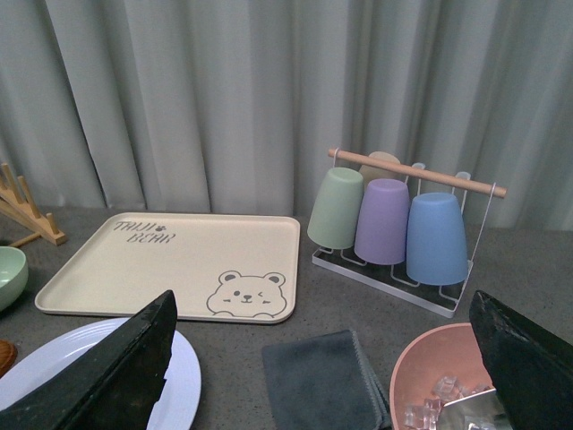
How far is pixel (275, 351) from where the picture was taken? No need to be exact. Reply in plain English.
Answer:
The estimated depth of pixel (275, 351) from the camera is 0.44 m.
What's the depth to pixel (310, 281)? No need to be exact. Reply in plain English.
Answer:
Seen from the camera, pixel (310, 281) lies at a depth of 0.57 m.
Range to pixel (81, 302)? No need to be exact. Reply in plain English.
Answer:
Pixel (81, 302) has a depth from the camera of 0.53 m.
